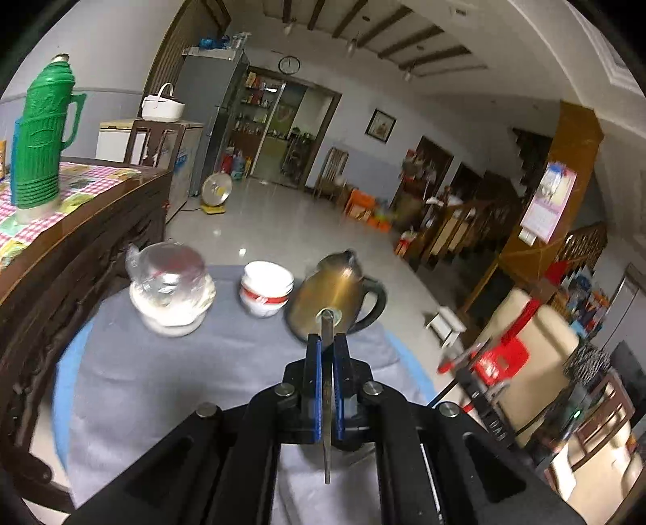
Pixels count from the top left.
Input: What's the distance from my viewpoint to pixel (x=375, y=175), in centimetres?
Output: 456.8 cm.
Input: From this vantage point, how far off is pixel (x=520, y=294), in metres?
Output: 1.448 m.
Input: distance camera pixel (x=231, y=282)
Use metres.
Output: 0.660 m.
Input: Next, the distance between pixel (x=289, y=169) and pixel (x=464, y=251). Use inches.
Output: 139.4 in.
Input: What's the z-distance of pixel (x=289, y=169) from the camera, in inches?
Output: 180.3 in.
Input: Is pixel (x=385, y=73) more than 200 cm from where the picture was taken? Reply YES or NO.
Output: YES.
